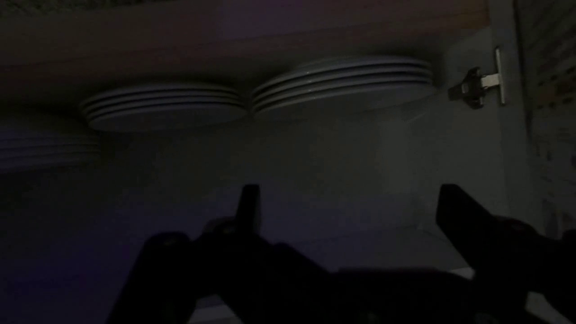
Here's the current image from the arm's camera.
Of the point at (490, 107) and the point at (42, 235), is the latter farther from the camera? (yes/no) yes
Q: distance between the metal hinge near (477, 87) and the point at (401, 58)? ~0.090 m
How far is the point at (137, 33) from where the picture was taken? ~0.339 m
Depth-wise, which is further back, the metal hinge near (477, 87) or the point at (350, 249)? the point at (350, 249)
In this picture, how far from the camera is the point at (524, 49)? ~0.347 m
